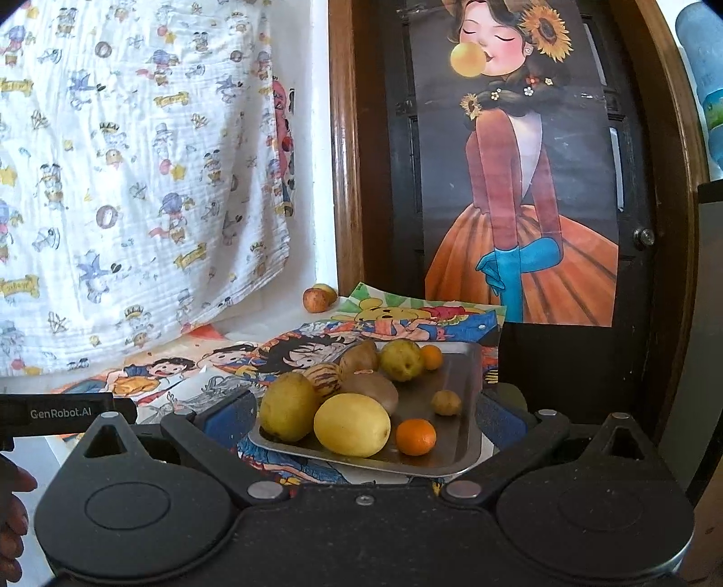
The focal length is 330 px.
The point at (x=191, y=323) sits fifty-four centimetres from the camera.
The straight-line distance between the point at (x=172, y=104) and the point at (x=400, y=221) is seventy-three centimetres.
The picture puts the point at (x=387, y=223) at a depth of ninety-nine centimetres.
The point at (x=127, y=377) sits forty centimetres from the camera.
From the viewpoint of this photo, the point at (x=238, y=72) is fifty-three centimetres away.
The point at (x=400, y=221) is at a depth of one hundred one centimetres.
